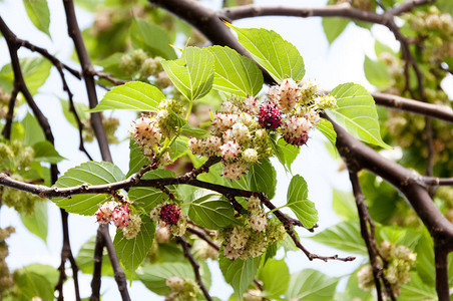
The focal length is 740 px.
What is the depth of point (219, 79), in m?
0.406
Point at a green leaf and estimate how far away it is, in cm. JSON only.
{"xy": [272, 52], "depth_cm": 40.2}
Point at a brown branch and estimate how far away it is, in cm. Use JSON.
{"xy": [280, 216], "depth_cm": 40.9}
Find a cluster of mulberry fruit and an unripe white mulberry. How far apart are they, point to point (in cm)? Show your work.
Cluster of mulberry fruit: at (260, 122), depth: about 38.6 cm
Unripe white mulberry: at (146, 133), depth: about 37.6 cm
Gap across the image: about 5.8 cm
Depth gap = 38.6 - 37.6 = 1.0 cm
Straight-line distance = sqrt(gap across the image^2 + depth gap^2) = sqrt(5.8^2 + 1.0^2) = 5.9 cm
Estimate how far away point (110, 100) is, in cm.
38.5
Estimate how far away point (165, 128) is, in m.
0.385
